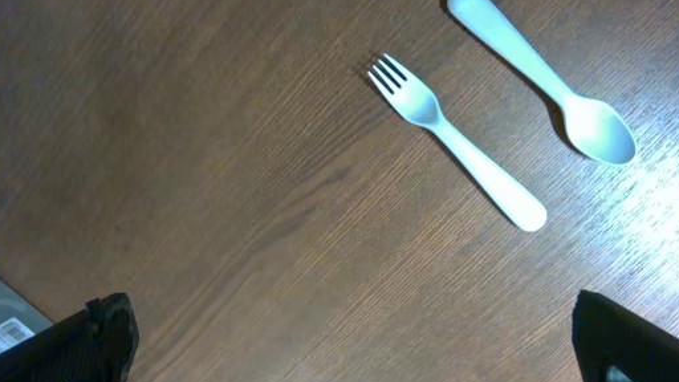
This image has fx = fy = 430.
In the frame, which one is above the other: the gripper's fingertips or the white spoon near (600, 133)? The white spoon near (600, 133).
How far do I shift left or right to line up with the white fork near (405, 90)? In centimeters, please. 4.0 cm right.
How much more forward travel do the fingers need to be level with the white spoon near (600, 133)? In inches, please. 7.7 in.
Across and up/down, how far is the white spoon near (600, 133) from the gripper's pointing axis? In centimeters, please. 16.9 cm right, 3.0 cm down.
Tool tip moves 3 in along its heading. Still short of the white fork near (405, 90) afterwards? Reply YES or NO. YES.
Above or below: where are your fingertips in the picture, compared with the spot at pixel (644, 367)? Above.
